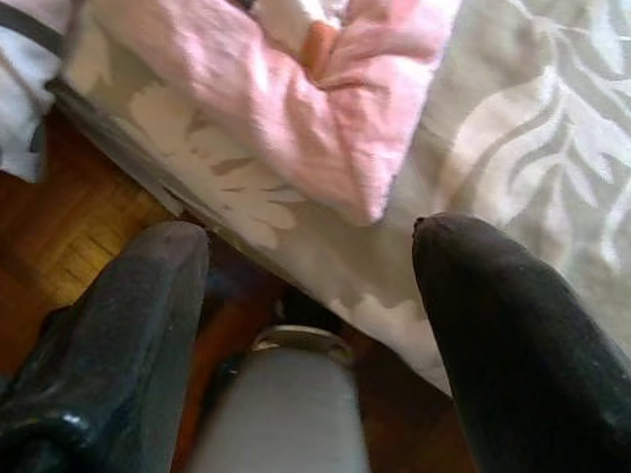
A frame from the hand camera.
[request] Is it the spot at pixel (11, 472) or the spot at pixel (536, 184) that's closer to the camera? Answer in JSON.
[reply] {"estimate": "spot at pixel (11, 472)"}
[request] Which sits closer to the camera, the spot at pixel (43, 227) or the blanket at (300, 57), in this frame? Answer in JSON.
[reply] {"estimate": "blanket at (300, 57)"}
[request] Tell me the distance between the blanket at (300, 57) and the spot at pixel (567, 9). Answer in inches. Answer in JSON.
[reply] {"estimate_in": 4.8}
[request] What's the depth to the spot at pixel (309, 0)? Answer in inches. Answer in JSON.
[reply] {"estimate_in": 8.1}
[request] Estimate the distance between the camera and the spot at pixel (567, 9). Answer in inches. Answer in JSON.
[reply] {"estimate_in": 9.1}
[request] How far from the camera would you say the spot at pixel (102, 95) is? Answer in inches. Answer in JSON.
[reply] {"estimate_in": 9.6}
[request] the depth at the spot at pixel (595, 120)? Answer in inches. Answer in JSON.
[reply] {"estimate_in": 9.3}
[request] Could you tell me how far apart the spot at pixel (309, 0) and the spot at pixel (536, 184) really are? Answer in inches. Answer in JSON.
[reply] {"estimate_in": 5.0}
